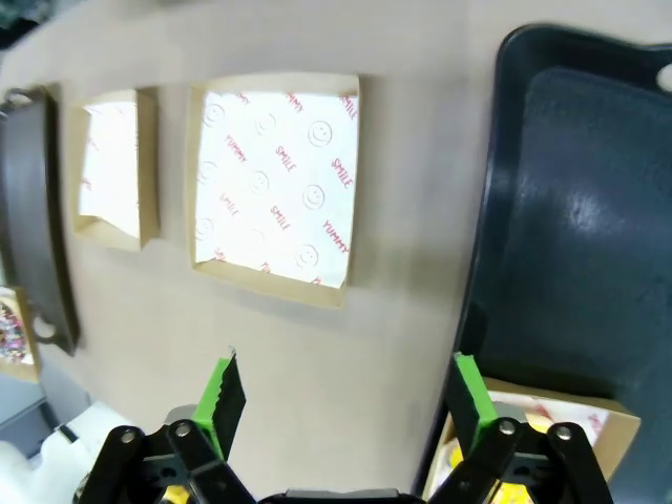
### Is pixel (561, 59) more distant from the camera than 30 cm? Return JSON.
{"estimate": false}

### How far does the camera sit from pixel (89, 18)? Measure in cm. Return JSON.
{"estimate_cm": 30.8}

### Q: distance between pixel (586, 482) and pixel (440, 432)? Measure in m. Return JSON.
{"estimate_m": 0.194}

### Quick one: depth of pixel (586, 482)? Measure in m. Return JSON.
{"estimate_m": 0.064}

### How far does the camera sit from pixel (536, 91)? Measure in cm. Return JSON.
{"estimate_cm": 18.2}

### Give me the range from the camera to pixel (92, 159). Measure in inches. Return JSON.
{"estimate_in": 13.9}

